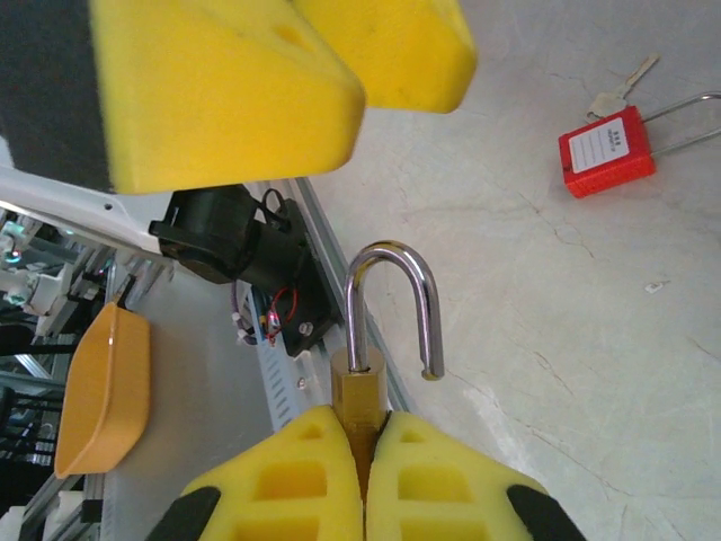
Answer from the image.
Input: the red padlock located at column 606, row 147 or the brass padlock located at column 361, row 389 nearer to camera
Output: The brass padlock is nearer the lens.
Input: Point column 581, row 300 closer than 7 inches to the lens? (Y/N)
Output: N
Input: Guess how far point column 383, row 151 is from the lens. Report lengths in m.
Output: Maybe 0.446 metres.
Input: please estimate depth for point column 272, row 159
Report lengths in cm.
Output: I'd say 7.0 centimetres.
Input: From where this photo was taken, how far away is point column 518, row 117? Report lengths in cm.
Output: 33.8 centimetres, roughly.
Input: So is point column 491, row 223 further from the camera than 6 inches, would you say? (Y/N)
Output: Y
